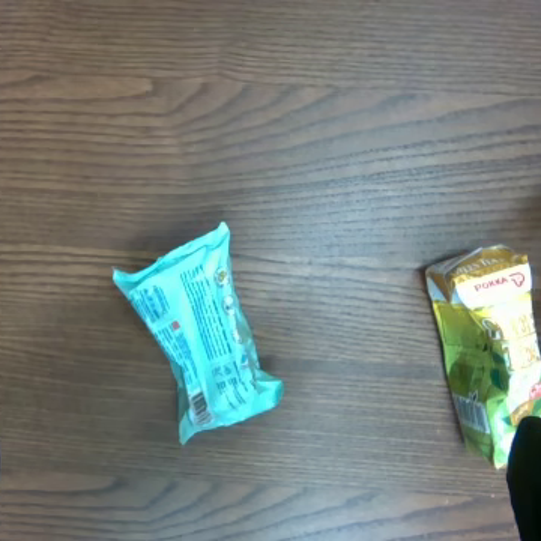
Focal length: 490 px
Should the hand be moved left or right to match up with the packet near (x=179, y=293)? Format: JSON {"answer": "left"}
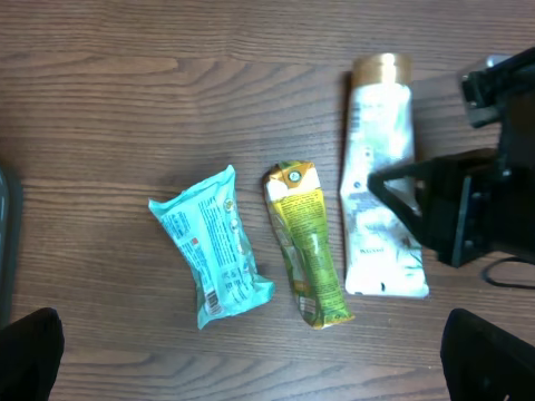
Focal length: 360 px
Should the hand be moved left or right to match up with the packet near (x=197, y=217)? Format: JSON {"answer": "left"}
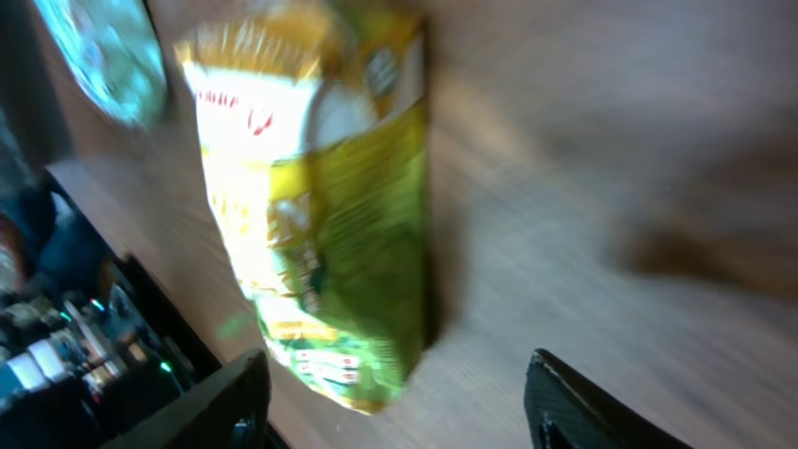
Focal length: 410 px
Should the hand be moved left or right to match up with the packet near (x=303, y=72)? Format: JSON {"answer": "left"}
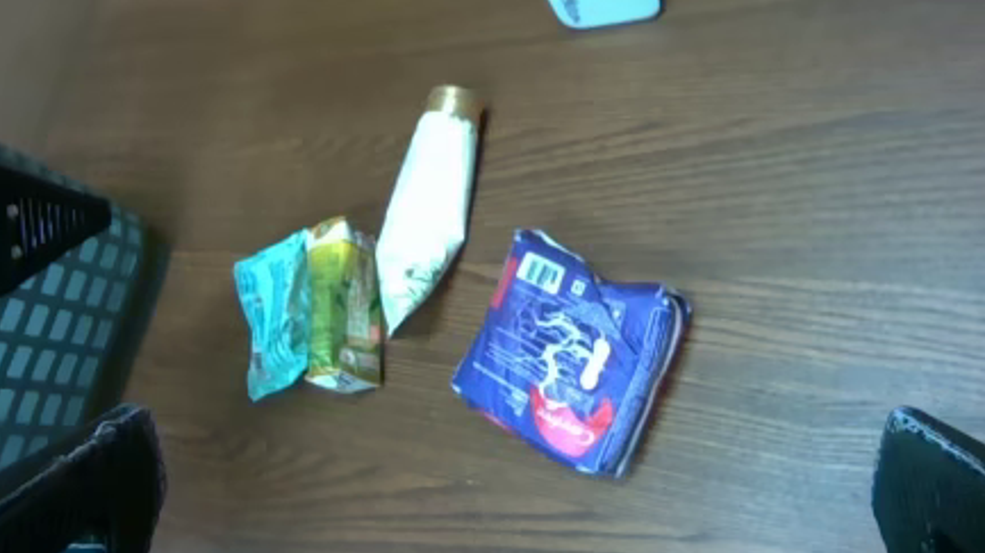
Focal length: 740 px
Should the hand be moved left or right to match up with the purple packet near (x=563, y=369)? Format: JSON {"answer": "right"}
